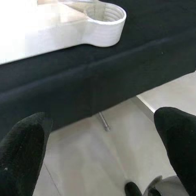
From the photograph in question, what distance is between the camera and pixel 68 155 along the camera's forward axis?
0.878m

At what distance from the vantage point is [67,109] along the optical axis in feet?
0.891

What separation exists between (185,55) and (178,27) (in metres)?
0.062

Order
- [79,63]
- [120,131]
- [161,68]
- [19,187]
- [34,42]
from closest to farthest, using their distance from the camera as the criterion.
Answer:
[19,187]
[34,42]
[79,63]
[161,68]
[120,131]

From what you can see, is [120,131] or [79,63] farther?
[120,131]

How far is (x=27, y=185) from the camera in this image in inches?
2.57

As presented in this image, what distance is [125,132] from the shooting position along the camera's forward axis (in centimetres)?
97.7

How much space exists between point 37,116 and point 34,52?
0.180m

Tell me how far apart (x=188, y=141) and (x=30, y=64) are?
23.0 centimetres

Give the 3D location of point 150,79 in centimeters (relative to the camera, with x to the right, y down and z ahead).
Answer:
(10.2, -3.7, 33.0)

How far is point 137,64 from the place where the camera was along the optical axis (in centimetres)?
28.5

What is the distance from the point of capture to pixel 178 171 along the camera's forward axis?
0.259 ft

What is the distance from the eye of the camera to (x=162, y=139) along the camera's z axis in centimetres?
9.4

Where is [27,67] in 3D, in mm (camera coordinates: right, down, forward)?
(-103, -45, 240)

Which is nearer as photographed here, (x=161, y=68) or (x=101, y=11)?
(x=101, y=11)

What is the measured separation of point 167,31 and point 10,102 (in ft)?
1.022

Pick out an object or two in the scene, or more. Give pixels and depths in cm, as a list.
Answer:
- pale floor (94, 163): 86.6 cm

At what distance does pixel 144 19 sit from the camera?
35.4cm
